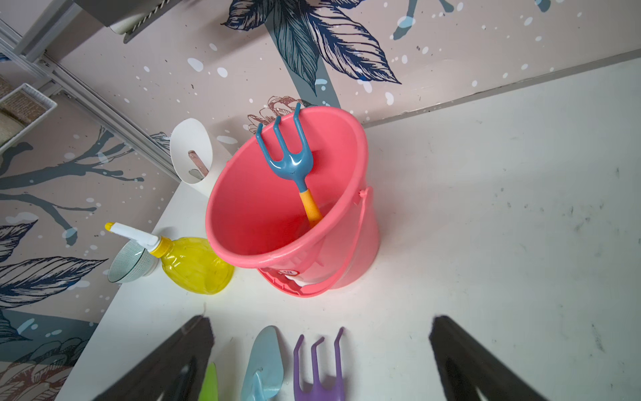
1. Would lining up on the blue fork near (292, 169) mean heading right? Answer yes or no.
No
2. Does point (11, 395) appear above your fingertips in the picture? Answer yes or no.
No.
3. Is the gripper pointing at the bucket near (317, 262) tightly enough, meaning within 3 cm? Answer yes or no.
No
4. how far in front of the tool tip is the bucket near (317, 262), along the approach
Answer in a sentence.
For the fingertips to be even with the bucket near (317, 262), the arm must advance 12.6 cm.
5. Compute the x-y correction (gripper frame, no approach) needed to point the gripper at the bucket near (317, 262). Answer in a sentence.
In the tool frame, pointing the fingers straight at the bucket near (317, 262) calls for a shift of 0.6 cm left and 7.8 cm down.
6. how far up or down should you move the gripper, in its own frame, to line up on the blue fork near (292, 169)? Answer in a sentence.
The TCP, moving up or down in the gripper frame to center on the blue fork near (292, 169), needs to go 2.3 cm down.
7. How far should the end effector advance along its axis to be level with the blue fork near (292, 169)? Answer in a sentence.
The gripper's remaining advance to be level with the blue fork near (292, 169) is 24.6 cm.
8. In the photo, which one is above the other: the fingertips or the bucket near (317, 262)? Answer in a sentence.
The bucket near (317, 262) appears above the fingertips in the photo.
